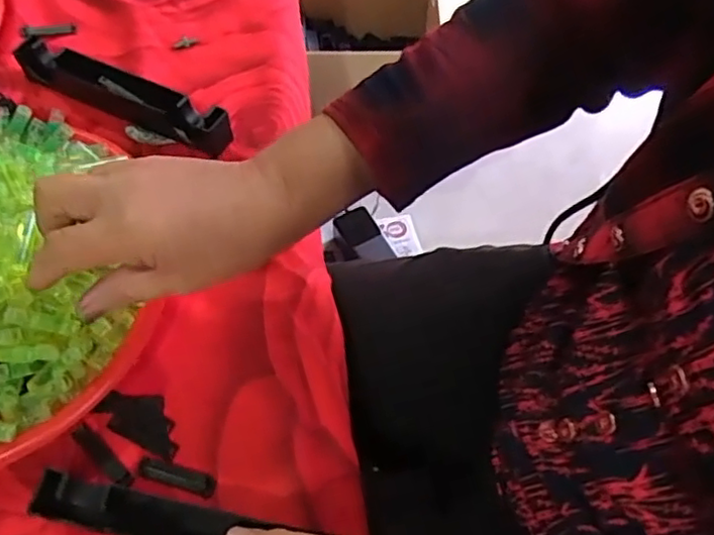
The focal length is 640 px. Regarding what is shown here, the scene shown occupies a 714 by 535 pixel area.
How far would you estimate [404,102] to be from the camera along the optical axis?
0.35 m

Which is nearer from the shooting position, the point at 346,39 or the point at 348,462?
the point at 348,462

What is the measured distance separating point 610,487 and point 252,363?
212mm

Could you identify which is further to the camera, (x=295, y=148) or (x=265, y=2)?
(x=265, y=2)

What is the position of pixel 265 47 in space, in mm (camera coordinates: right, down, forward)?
(-78, -186, 535)

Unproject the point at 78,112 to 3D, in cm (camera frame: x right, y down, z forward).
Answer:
(-22.2, -12.4, 49.7)

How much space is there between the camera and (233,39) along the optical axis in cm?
54.3

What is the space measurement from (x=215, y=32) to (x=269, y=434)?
35.6 centimetres

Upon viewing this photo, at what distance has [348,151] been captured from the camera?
0.35 meters

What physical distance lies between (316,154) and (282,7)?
286 millimetres

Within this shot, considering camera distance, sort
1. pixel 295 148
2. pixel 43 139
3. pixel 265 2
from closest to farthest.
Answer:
pixel 295 148 < pixel 43 139 < pixel 265 2

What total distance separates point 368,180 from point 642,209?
146 millimetres

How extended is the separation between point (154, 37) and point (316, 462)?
377mm

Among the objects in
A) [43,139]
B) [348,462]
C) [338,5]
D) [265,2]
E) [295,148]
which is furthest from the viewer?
[338,5]

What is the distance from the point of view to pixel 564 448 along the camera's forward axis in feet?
1.11

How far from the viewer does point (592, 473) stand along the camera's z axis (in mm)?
327

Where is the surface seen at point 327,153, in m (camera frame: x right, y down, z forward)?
(-0.016, -0.063, 0.349)

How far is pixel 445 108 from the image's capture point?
0.36 meters

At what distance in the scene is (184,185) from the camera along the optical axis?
326mm

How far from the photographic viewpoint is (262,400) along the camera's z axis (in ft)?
1.26

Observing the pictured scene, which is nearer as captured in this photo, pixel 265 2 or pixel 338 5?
pixel 265 2

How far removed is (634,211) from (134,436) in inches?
11.67

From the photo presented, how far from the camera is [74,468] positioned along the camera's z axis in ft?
1.18
